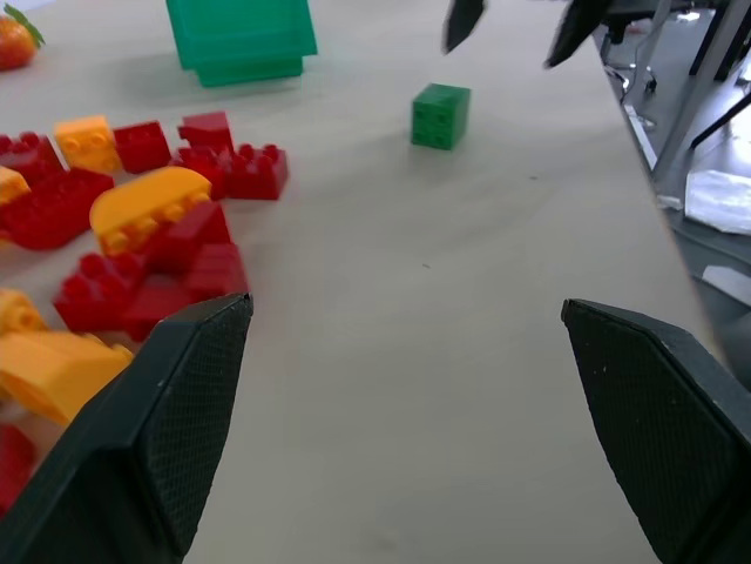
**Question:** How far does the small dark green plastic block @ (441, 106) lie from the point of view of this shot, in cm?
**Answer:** 30.4

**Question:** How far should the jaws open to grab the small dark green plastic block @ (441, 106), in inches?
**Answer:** 1.5

